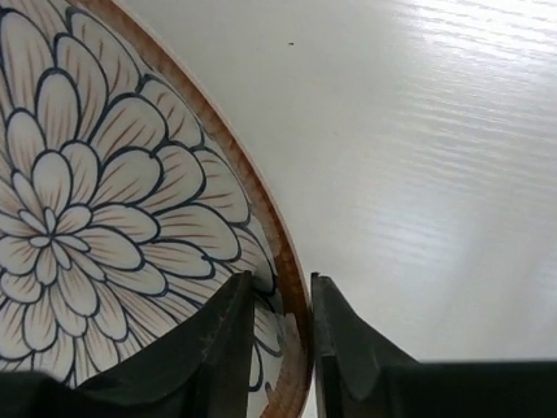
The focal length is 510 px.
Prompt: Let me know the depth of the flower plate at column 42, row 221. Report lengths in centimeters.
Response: around 18.7 centimeters

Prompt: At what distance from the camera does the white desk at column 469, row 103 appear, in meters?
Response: around 0.165 meters

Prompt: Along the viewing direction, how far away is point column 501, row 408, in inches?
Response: around 1.2 inches

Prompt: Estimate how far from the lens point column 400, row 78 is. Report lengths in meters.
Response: around 0.164 meters

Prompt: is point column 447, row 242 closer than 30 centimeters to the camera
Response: yep

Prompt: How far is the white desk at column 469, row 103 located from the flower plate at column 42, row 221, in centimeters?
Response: around 15.5 centimeters

